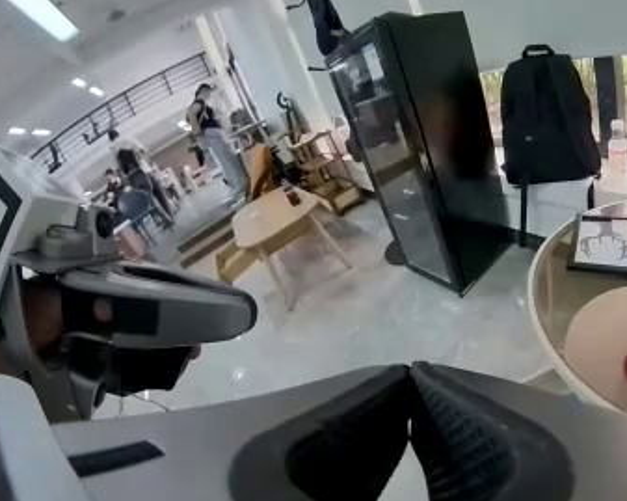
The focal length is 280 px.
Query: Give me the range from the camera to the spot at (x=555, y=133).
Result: 27.1 in
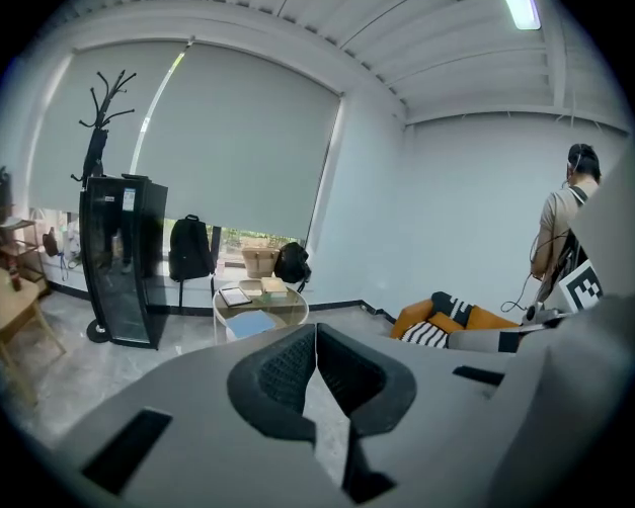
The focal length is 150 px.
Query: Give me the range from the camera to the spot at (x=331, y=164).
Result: 60.1 in
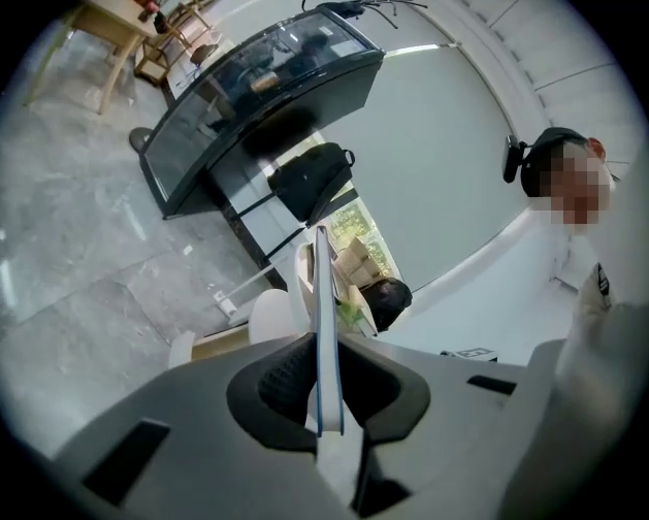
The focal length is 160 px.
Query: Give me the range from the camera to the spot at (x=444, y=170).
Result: 36.5 in
